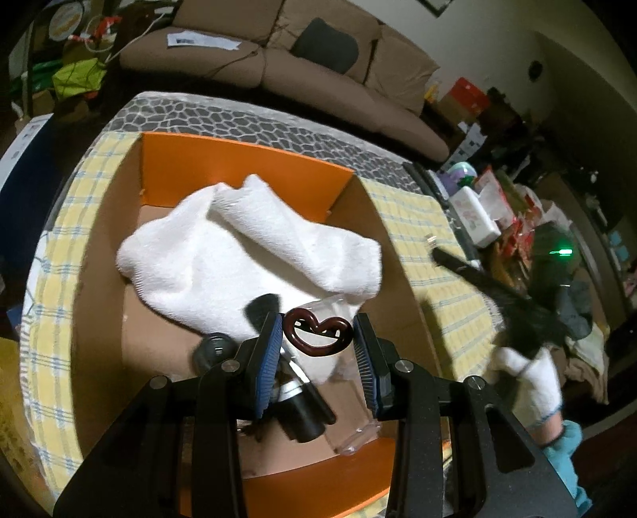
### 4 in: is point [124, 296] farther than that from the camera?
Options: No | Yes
Yes

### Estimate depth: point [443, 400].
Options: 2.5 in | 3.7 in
2.5 in

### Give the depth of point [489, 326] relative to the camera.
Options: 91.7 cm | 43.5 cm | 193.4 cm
43.5 cm

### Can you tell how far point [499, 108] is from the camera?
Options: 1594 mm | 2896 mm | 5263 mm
1594 mm

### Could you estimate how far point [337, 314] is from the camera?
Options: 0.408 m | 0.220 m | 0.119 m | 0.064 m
0.220 m

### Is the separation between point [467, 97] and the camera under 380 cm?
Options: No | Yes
Yes

